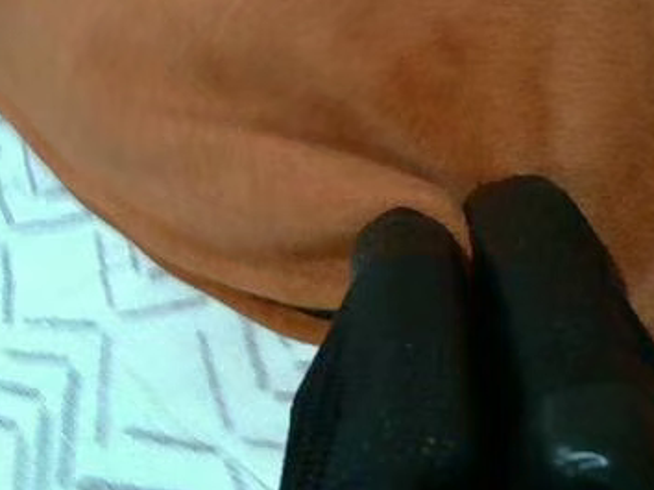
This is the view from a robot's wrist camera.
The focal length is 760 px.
Q1. Tell me how far into the scene the surface at column 540, row 26 sits, measured from the camera. I need it in millimeters.
A1. The photo places the surface at column 540, row 26 at a depth of 94 mm.

Q2. Which one is more in the foreground, the surface at column 545, row 344 or the surface at column 294, row 272?
A2. Looking at the surface at column 545, row 344 and the surface at column 294, row 272, the camera sits closer to the surface at column 545, row 344.

Q3. Which is nearer to us in this shot, the surface at column 187, row 383 or the surface at column 412, row 28?
A3. Of the surface at column 187, row 383 and the surface at column 412, row 28, the camera is closer to the surface at column 412, row 28.

Q4. At what distance from the camera does the surface at column 425, row 252 appear, in millimeters?
A4. The z-distance from the camera to the surface at column 425, row 252 is 76 mm.

Q5. Check: the surface at column 313, row 241 nearer than 50 mm to camera? (Y/N)
A5. N

Q6. what is distance between the surface at column 294, row 272 and the surface at column 313, row 241
I need it in millimeters.
A6. A straight line from the surface at column 294, row 272 to the surface at column 313, row 241 would be 13 mm long.

Q7. In three-dimensional space, how far apart are the surface at column 540, row 26 and the surface at column 425, row 252, in millimeters?
A7. The real-world distance between the surface at column 540, row 26 and the surface at column 425, row 252 is approximately 39 mm.

Q8. Measure how far the surface at column 412, row 28 and the surface at column 545, row 344 are from each other. I need it in millimeters.
A8. Going straight from the surface at column 412, row 28 to the surface at column 545, row 344 covers 54 mm.

